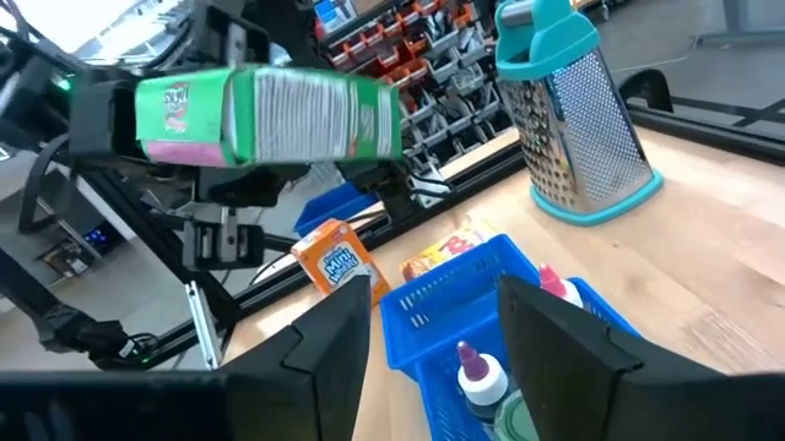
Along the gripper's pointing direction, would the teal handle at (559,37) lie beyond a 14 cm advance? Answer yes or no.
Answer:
Yes.
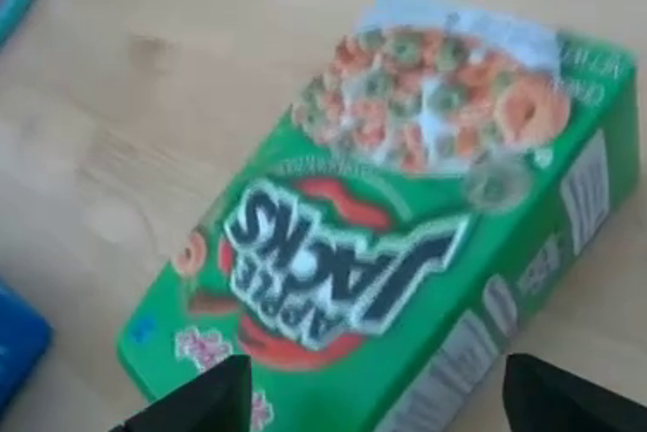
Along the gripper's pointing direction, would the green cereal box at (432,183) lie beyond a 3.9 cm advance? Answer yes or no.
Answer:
No.
